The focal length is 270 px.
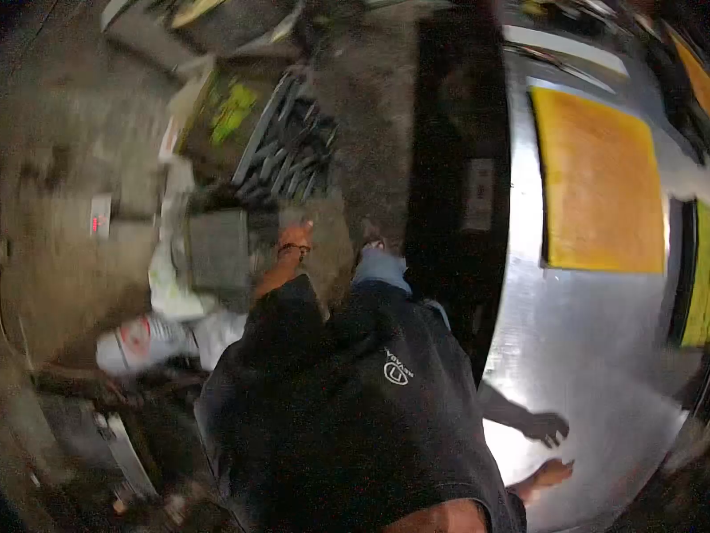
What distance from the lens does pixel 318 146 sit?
1210 mm

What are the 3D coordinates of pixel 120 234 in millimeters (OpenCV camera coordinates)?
(-1638, -218, 1365)

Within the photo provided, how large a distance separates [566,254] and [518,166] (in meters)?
0.216

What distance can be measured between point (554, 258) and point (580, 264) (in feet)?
0.238

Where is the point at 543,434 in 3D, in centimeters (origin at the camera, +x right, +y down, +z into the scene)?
(49.9, 44.5, 48.6)

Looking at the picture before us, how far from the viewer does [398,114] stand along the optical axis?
115.9cm

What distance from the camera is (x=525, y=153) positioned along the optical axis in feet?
1.558

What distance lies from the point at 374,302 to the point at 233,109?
0.912m

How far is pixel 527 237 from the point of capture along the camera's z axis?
49.6 centimetres

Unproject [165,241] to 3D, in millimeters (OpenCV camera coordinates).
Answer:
(-1269, -165, 1498)

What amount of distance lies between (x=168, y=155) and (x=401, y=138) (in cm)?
153.0

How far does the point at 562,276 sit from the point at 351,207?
1049 millimetres

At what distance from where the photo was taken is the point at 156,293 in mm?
1440

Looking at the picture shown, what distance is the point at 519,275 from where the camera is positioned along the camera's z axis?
1.650ft

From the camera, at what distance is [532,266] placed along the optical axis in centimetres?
49.2

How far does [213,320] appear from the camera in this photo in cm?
153.0

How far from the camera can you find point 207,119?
874mm
